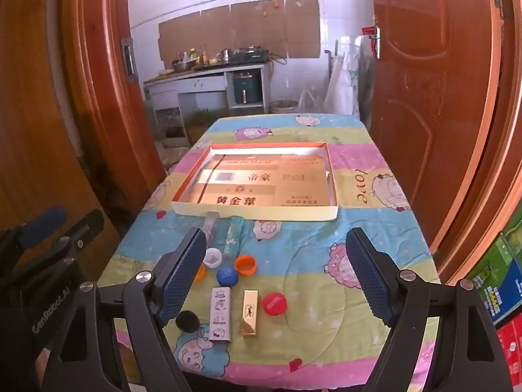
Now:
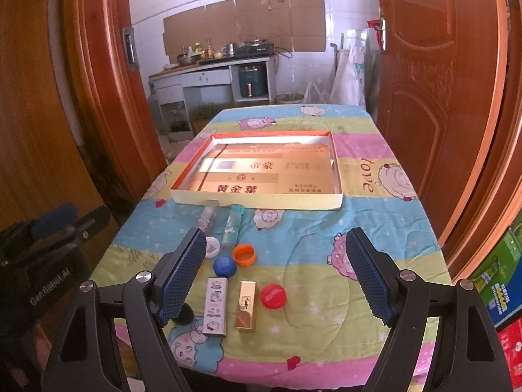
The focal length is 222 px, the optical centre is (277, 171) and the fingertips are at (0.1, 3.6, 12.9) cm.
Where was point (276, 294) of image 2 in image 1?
[277, 302]
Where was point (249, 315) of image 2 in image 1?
[252, 321]
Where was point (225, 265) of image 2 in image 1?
[228, 275]
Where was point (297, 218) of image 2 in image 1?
[295, 229]
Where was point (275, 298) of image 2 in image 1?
[276, 305]
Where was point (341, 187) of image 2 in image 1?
[336, 198]
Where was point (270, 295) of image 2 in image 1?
[272, 303]
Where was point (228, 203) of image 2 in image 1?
[228, 215]
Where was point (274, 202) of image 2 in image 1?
[272, 214]
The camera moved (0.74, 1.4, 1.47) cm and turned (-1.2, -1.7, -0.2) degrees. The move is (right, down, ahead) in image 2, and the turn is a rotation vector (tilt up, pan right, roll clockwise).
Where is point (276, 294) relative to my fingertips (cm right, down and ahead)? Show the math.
Match in image 1: (277, 302)
Lens distortion: too large to triangulate
Estimated depth ≈ 22.2 cm
Right of the camera ≈ -0.1 cm
Down from the camera ≈ 13.8 cm
Offset = (right, down, depth) - fingertips = (-0.1, 13.8, 22.2) - (0.1, 3.6, 12.9) = (-0.2, 10.2, 9.3) cm
Between the fingers? no
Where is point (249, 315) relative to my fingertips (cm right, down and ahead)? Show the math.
Match in image 1: (252, 321)
Lens distortion: too large to triangulate
Estimated depth ≈ 19.9 cm
Right of the camera ≈ -3.0 cm
Down from the camera ≈ 15.3 cm
Offset = (right, down, depth) - fingertips = (-3.0, 15.3, 19.9) - (0.1, 3.6, 12.9) = (-3.1, 11.7, 7.0) cm
Between the fingers? no
